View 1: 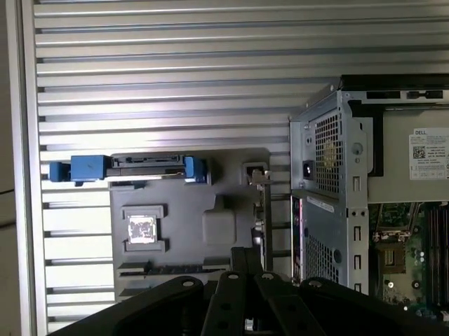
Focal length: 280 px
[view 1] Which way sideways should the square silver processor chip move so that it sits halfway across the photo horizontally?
right
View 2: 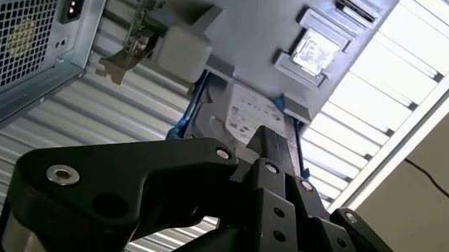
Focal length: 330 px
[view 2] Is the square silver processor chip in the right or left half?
right
